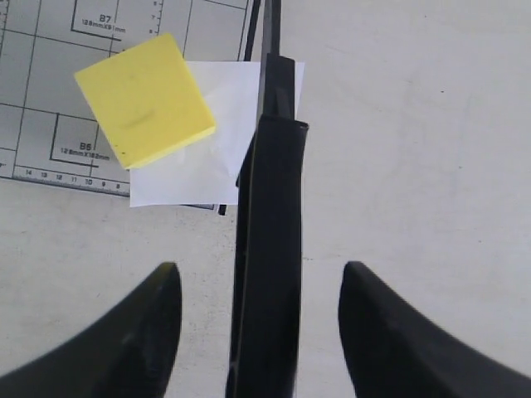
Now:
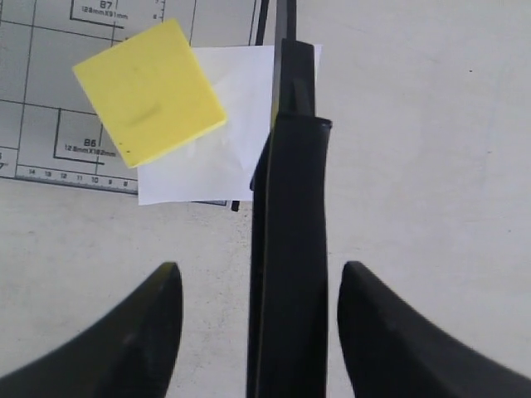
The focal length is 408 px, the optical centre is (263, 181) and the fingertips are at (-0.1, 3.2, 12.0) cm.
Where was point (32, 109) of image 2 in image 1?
[32, 114]
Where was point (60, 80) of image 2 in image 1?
[60, 86]
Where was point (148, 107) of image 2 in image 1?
[143, 112]
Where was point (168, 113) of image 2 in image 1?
[161, 119]
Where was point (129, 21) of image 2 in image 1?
[126, 34]
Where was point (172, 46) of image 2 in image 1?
[166, 58]
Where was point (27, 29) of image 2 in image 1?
[30, 38]
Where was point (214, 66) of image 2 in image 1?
[205, 78]
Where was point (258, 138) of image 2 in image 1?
[244, 144]
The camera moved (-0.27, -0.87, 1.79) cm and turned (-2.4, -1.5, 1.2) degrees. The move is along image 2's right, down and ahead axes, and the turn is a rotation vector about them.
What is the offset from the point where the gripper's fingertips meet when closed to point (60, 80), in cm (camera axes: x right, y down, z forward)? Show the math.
Same point in image 1: (60, 86)
Lens distortion: small
Without the rotation = (60, 86) rotated by (2.4, 1.5, -1.2) degrees = (69, 73)
Parallax in x = 69 − 60 = 9 px, too small to triangulate
Estimated depth ≈ 27.3 cm
Right of the camera ≈ -13.4 cm
Down from the camera ≈ -6.7 cm
Offset = (right, down, depth) − fingertips = (-13.4, -6.7, 27.3) − (-0.1, 3.2, 12.0) = (-13.3, -9.9, 15.3) cm
Between the fingers? no
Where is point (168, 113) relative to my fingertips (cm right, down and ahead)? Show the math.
Same point in image 1: (161, 119)
Lens distortion: small
Without the rotation = (161, 119) rotated by (2.4, 1.5, -1.2) degrees = (170, 104)
Parallax in y = 104 − 113 = -9 px, too small to triangulate
Estimated depth ≈ 22.2 cm
Right of the camera = (x − centre x) × depth / focal length = (168 − 263) × 22.2 / 408 = -5.2 cm
Down from the camera = (y − centre y) × depth / focal length = (113 − 181) × 22.2 / 408 = -3.7 cm
Offset = (right, down, depth) − fingertips = (-5.2, -3.7, 22.2) − (-0.1, 3.2, 12.0) = (-5.1, -6.9, 10.2) cm
Between the fingers? no
